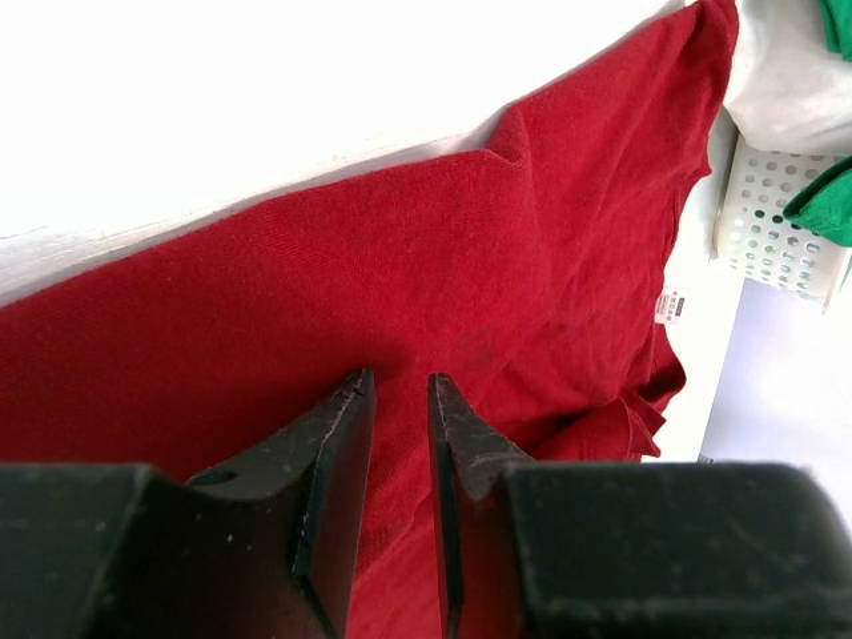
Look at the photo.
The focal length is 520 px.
Operator: How far must I translate sideways so my jaws align with the red cloth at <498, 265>?
Robot: 3.2 cm right
Operator: How far must I translate sideways so my jaws align with the small white label at <672, 298>?
Robot: 18.2 cm right
Operator: How far must you still advance to be level with the small white label at <672, 298>?
Robot: 16.2 cm
Operator: How much farther forward along the tool axis is the red cloth than the fingertips?
Robot: 4.1 cm
